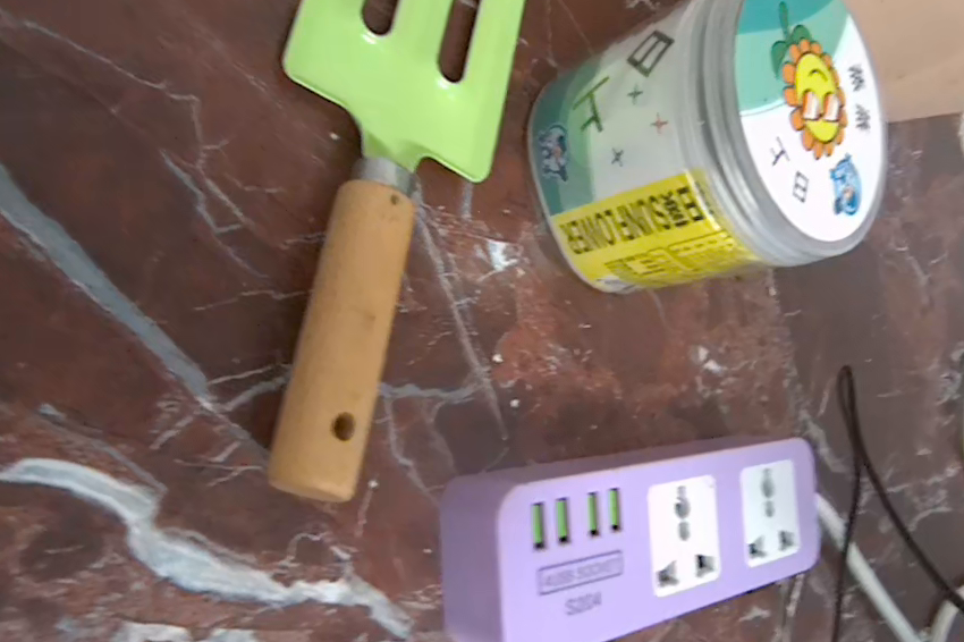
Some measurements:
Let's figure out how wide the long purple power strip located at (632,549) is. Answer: About 52 millimetres
